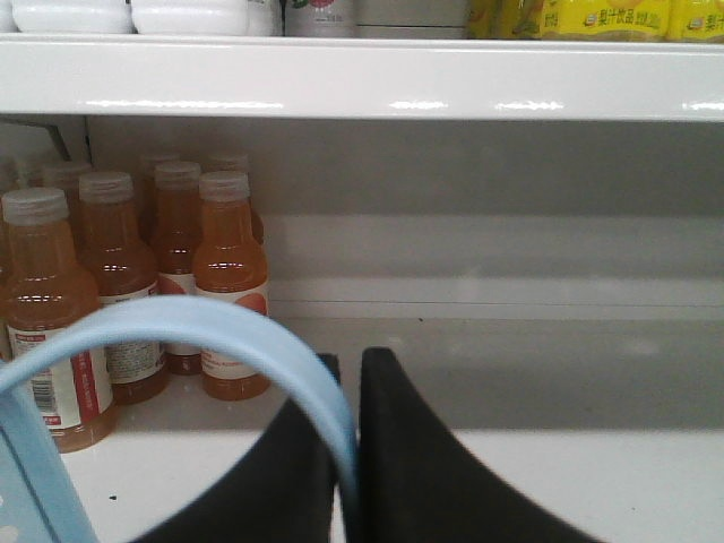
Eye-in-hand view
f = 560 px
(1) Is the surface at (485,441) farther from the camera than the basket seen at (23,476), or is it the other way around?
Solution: the surface at (485,441)
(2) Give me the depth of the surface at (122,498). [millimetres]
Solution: That's 389 mm.
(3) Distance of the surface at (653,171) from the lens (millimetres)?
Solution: Looks like 596 mm.
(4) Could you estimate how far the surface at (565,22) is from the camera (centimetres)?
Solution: 32 cm.
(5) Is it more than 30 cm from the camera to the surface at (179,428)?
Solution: Yes
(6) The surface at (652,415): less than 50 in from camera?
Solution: Yes
